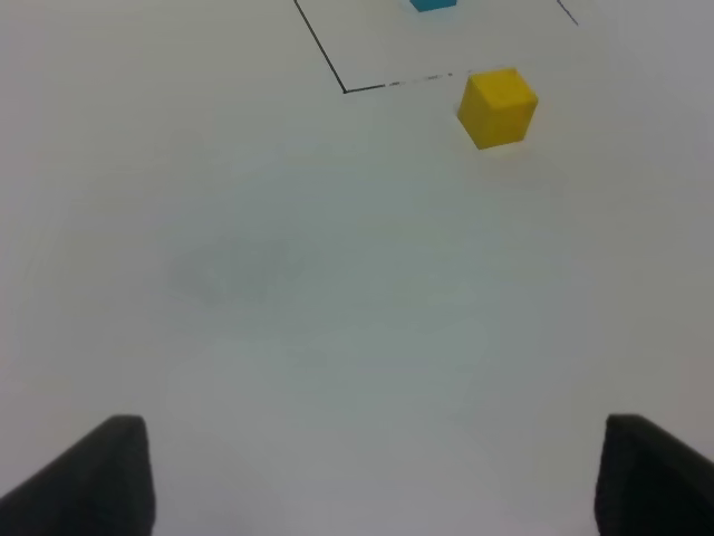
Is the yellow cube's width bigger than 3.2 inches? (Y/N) N.
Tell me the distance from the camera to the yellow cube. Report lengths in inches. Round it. ~19 inches.
